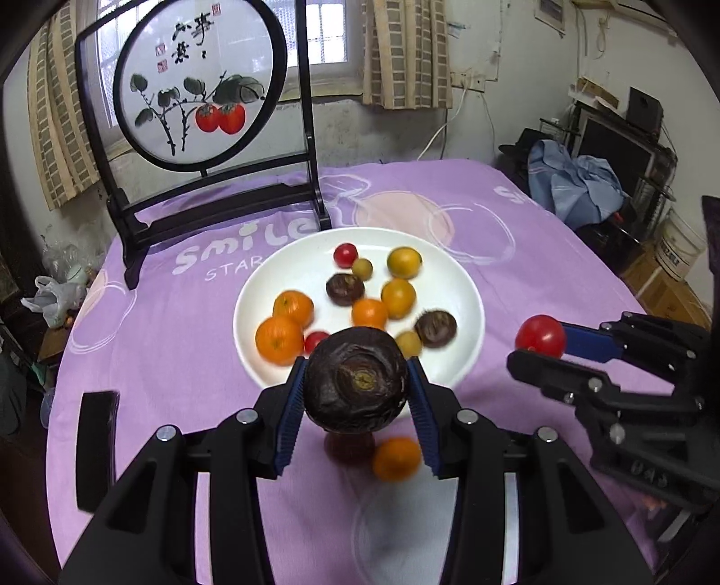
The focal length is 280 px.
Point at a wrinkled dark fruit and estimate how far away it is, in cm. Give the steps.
Pixel: (356, 372)
Edges: (303, 380), (407, 380)
Size in the image = 407 - 303 = 104 px
Actual size ≈ 4.1 cm
Depth = focal length · actual size / size in the image = 280 · 4.1 / 104 = 11.0 cm
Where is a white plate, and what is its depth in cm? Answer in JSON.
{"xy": [303, 265], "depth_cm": 34.4}
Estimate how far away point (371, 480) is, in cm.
18.7
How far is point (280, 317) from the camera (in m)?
0.243
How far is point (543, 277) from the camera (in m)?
0.330
